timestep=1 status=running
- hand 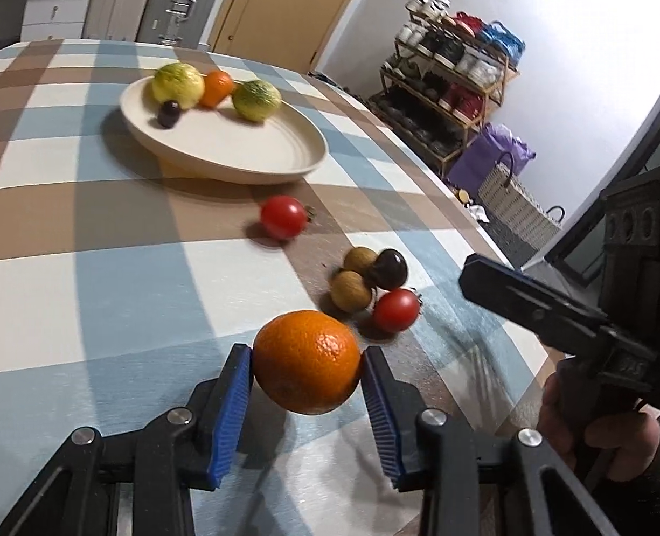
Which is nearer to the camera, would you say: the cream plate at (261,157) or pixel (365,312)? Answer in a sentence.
Pixel (365,312) is in front.

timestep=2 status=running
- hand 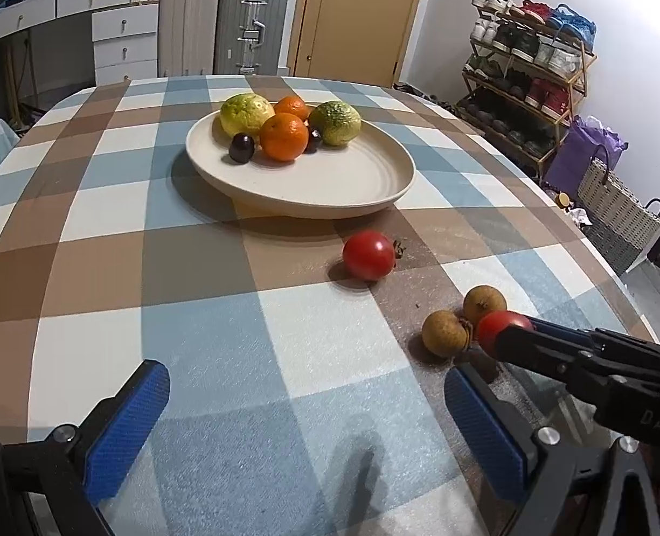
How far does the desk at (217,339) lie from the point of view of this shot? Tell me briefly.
Estimated at 0.156 meters.

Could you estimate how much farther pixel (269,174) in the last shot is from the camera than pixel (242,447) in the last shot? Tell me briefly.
About 0.141 meters.

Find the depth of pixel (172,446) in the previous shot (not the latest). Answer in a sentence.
I'd say 0.064 meters.

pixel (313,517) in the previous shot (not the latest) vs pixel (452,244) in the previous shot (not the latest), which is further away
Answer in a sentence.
Pixel (452,244) in the previous shot (not the latest) sits farther back.

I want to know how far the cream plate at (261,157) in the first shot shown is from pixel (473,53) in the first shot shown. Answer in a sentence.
It's about 1.614 meters.

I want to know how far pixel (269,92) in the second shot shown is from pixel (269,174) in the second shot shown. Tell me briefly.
~0.254 meters

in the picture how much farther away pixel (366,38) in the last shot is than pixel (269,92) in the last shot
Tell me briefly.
By about 1.592 meters.

